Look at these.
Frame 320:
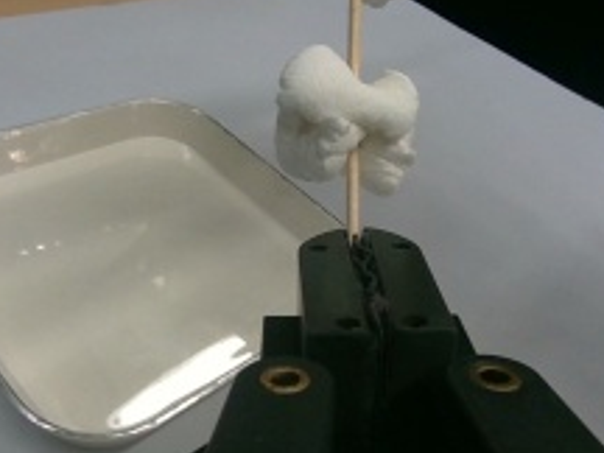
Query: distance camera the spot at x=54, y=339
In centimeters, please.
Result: Around 21.0 cm.
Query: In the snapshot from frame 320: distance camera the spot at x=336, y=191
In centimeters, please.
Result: Looks like 31.9 cm.
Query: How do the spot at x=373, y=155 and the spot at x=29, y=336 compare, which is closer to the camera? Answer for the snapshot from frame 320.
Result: The spot at x=373, y=155, by the look of it.
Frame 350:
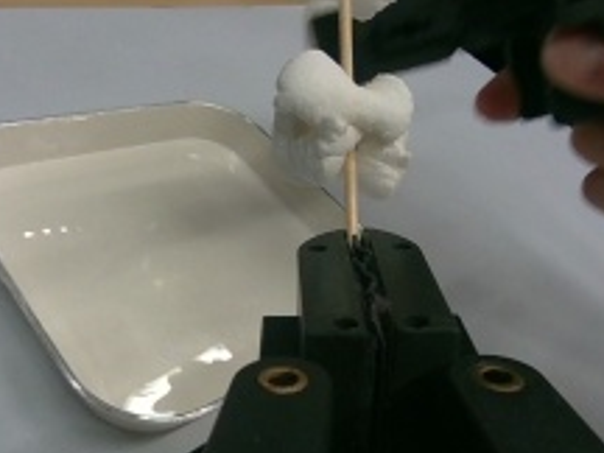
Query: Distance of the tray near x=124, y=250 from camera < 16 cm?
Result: no
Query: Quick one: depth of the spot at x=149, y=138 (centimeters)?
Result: Its depth is about 30.1 cm.
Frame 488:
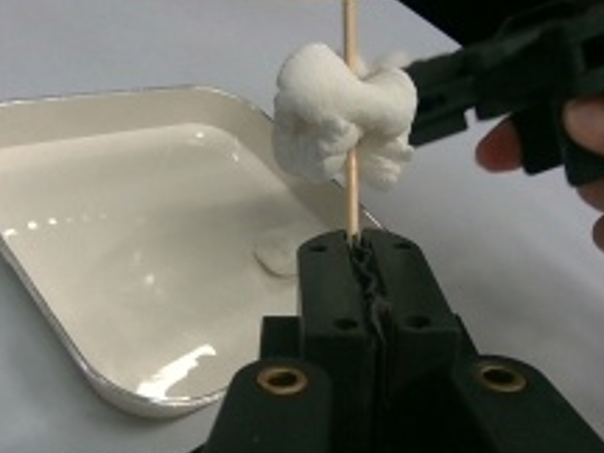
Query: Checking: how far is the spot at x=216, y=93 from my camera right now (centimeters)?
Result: Roughly 31.0 cm.
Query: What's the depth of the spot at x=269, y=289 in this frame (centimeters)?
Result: Maybe 24.4 cm.
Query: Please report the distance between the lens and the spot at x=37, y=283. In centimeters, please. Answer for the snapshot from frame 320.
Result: Roughly 22.6 cm from the viewpoint.
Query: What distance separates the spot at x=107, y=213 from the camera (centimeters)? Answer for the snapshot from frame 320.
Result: Depth: 26.3 cm.
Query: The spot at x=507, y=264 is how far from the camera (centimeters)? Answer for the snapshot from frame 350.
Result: Depth: 33.8 cm.
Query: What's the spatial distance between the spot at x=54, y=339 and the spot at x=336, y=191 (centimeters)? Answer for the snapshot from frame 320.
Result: ~16.2 cm
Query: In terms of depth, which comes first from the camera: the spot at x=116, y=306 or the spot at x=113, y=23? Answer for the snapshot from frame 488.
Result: The spot at x=116, y=306, it seems.
